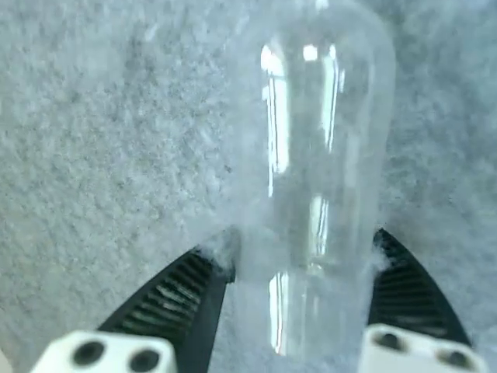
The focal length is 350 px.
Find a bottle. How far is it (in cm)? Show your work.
Pixel: (313, 155)
Edges: (242, 174), (380, 181)
Apparent size = √((380 − 242)² + (181 − 174)²) = 138 px
True size ≈ 4.8 cm
Depth = focal length × true size ÷ apparent size = 350 × 4.8 ÷ 138 = 12.2 cm
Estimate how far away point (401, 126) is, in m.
0.11
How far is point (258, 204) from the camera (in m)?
0.13
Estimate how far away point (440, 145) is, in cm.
10.5
